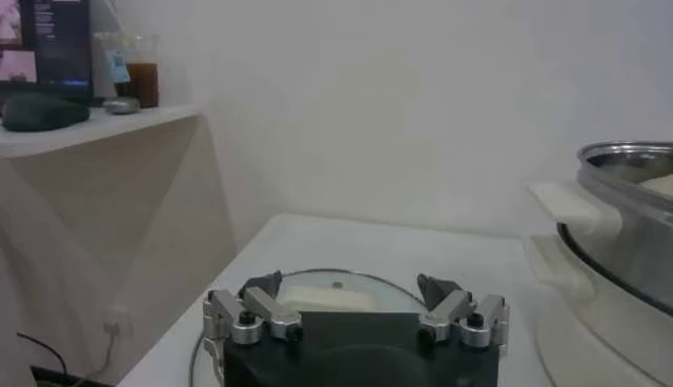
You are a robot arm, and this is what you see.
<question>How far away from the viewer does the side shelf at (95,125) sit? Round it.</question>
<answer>49 centimeters</answer>
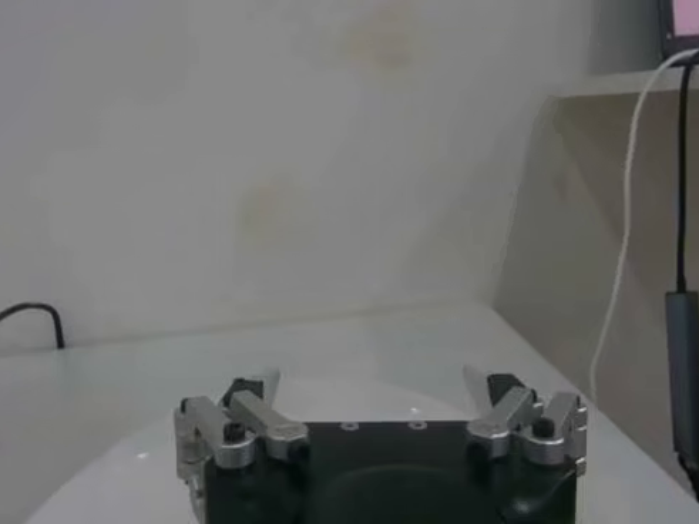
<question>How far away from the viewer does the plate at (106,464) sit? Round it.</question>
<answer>32 centimeters</answer>
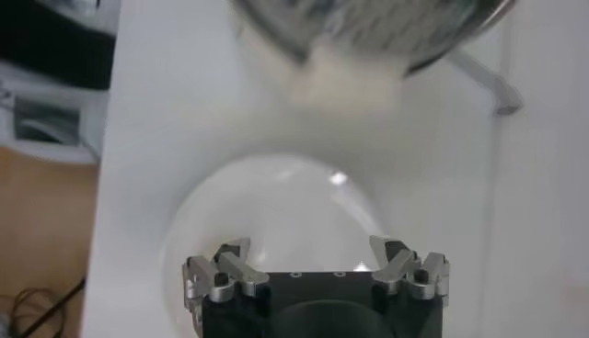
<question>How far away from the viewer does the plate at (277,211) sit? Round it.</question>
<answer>43 centimeters</answer>
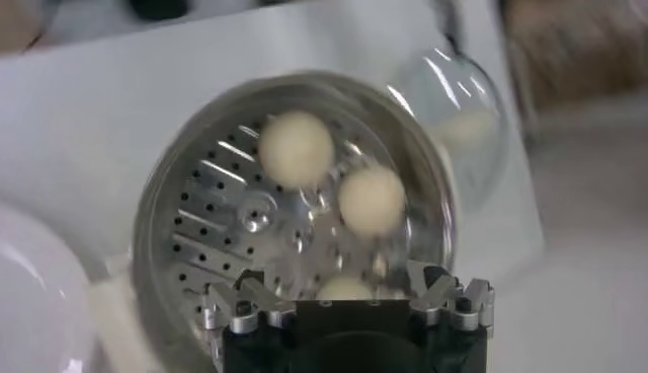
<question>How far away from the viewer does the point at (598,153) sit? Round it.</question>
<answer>122 centimeters</answer>
